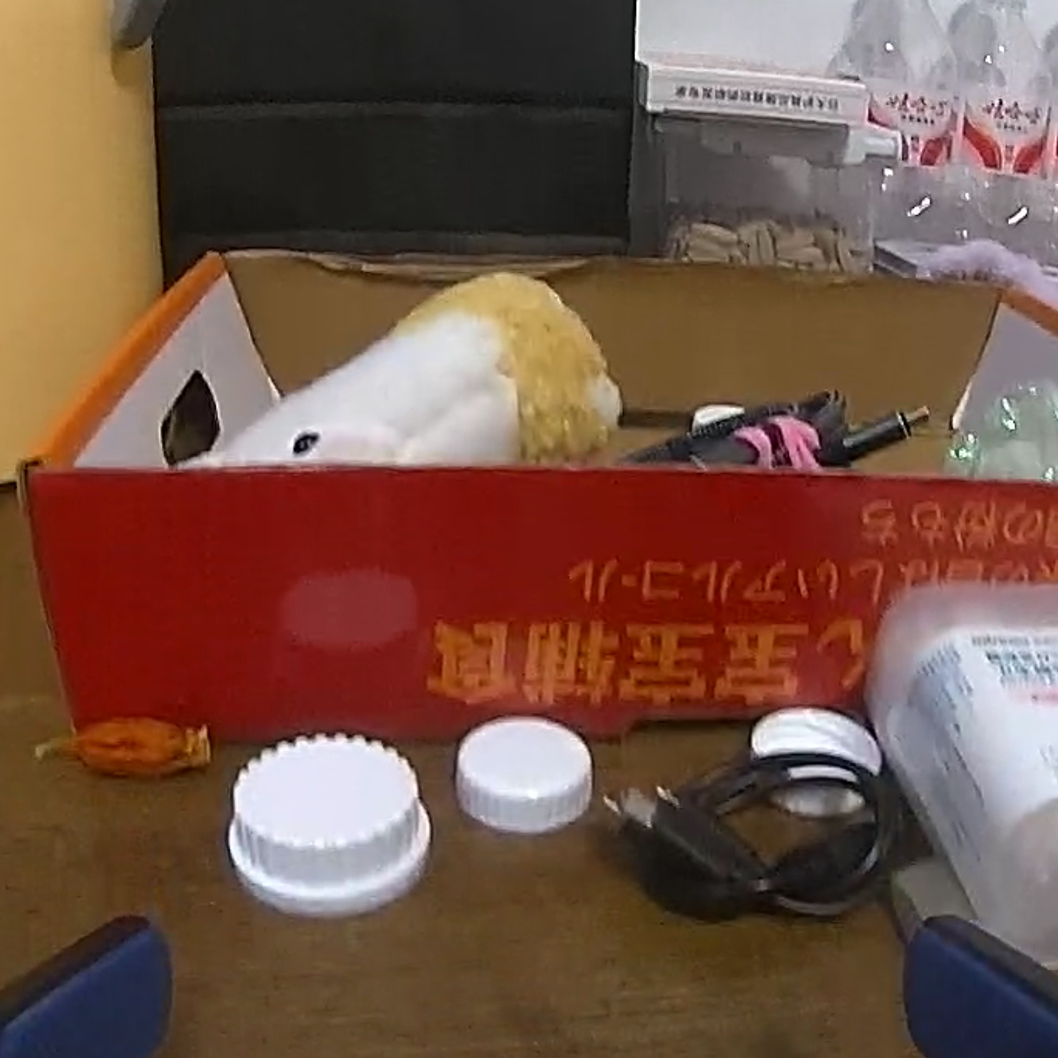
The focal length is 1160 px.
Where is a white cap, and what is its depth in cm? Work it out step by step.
Pixel: (328, 820)
Edge pixels: (230, 827), (430, 827)
Size in pixels = 430 − 230 = 200 px
Real size ≈ 4.0 cm
Distance from the camera = focal length × real size ÷ size in pixels = 1160 × 4.0 ÷ 200 = 23.2 cm
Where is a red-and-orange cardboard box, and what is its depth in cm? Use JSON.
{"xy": [250, 604], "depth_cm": 24.3}
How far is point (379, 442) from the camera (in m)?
0.254
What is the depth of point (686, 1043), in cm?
19.3
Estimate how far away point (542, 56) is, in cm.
47.8
